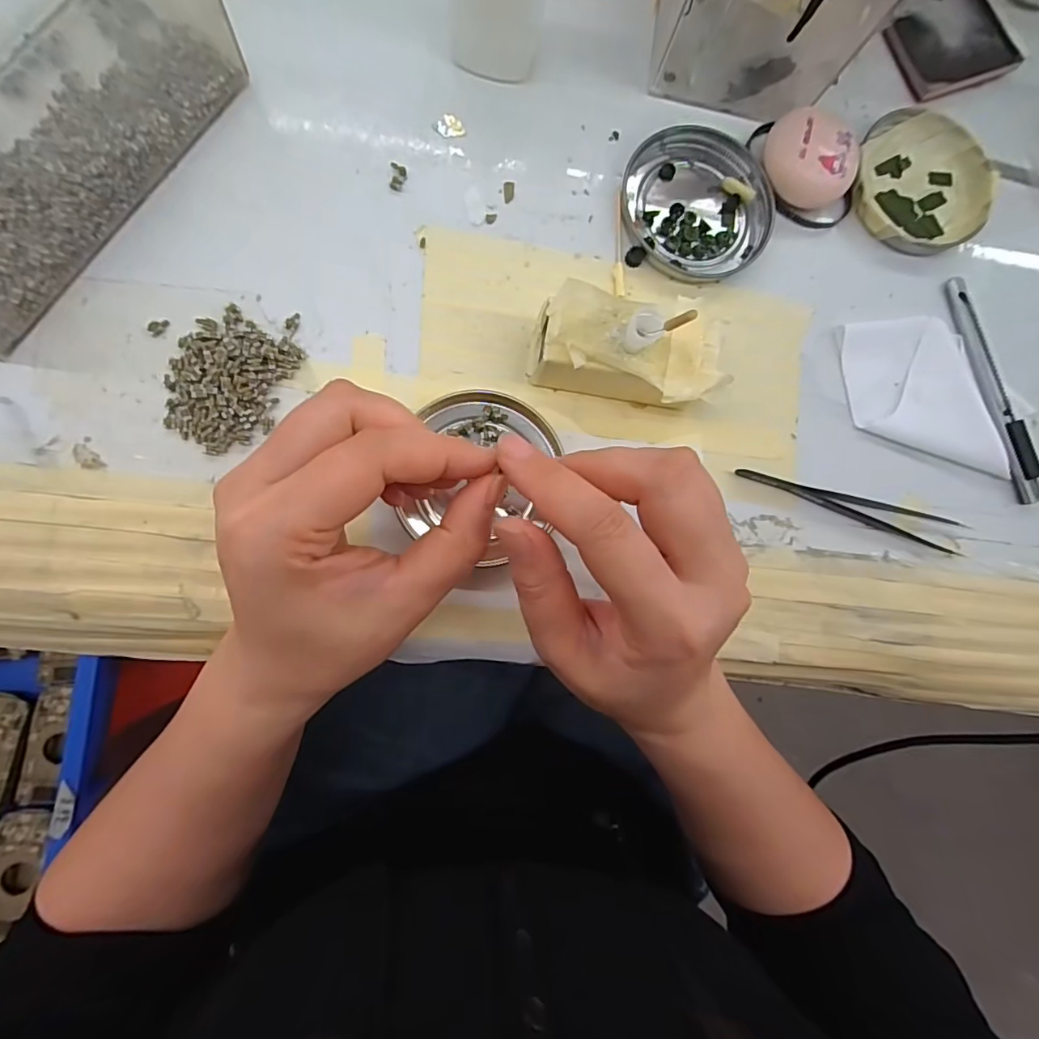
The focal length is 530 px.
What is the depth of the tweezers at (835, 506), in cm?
26.9
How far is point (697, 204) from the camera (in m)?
0.269
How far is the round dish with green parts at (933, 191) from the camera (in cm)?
28.9
